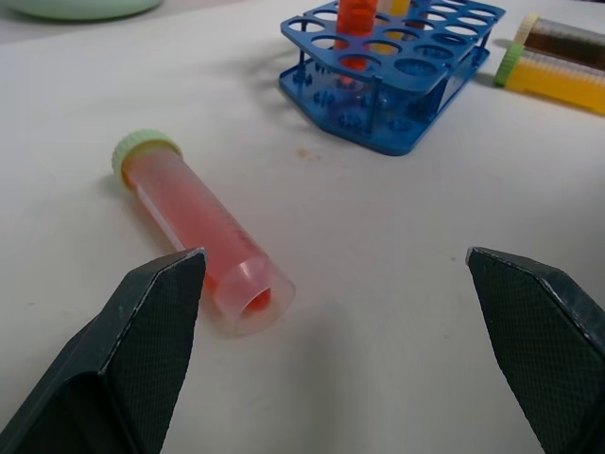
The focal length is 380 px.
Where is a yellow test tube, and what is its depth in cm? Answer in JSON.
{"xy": [527, 71], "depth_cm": 31.5}
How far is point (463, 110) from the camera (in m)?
0.299
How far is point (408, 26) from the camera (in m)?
0.291
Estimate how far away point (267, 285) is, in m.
0.143
